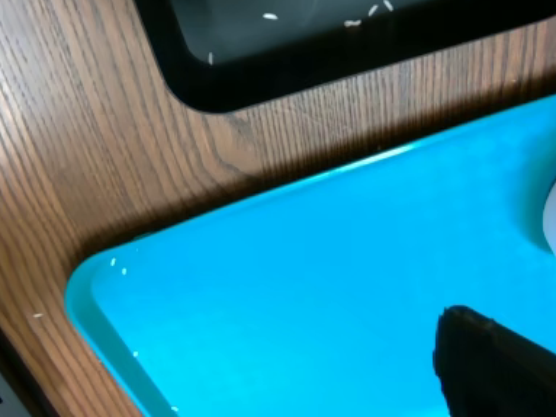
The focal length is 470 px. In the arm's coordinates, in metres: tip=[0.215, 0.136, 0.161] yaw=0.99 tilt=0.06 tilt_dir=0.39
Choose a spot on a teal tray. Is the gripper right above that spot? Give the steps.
Teal tray: at (259, 313)
Where the gripper would land: (197, 73)
Error right in the picture ~ 0.041 m
Error up in the picture ~ -0.178 m
Picture right, in the arm's axes = (cos(yaw), sin(yaw)) = (cos(0.99), sin(0.99)) = (0.549, 0.836)
Picture up, in the arm's axes = (-sin(yaw), cos(yaw)) = (-0.836, 0.549)
Move = error right * picture right + error up * picture up = 0.041 * (0.549, 0.836) + (-0.178) * (-0.836, 0.549) = (0.171, -0.063) m
Goal = tip + move = (0.215, 0.136) + (0.171, -0.063) = (0.386, 0.073) m
Length of the move = sqrt(0.171**2 + (-0.063)**2) = 0.182 m
Lined up (within 0.02 m)? 0.182 >= 0.02, so no
